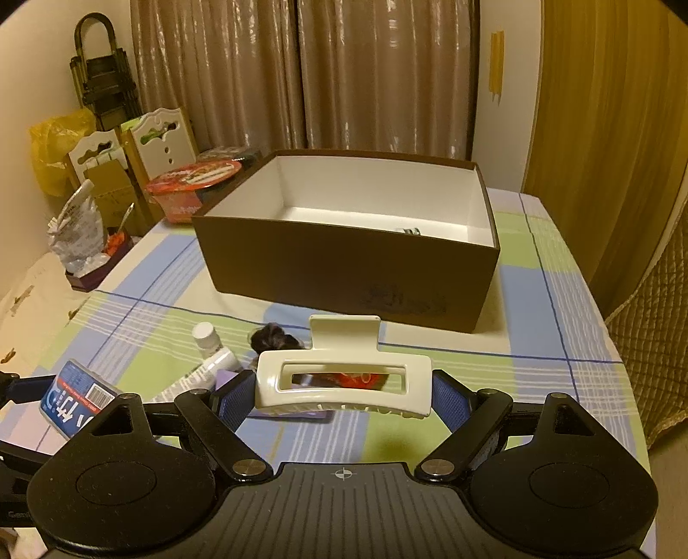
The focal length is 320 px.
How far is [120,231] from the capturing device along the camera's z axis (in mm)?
1012

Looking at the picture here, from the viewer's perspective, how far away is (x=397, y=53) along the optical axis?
1104mm

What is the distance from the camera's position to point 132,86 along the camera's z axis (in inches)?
53.71

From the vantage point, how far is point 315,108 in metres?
1.359

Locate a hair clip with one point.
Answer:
(344, 378)

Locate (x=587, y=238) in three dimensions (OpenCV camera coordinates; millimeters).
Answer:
(641, -156, 657)

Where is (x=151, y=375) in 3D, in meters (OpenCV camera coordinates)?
(-0.222, 0.090, 0.316)

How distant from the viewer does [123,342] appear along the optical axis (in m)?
0.353

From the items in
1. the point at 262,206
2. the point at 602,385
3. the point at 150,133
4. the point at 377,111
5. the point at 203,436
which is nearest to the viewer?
the point at 203,436

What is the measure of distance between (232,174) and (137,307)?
0.906ft

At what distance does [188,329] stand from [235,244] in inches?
4.94

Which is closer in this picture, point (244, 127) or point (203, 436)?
point (203, 436)

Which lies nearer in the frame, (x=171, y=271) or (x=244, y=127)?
(x=171, y=271)

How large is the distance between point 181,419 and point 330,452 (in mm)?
204

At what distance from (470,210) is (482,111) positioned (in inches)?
34.93

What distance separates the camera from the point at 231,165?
0.543m

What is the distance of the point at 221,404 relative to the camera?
0.097 metres

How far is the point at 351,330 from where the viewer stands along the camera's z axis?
141 millimetres
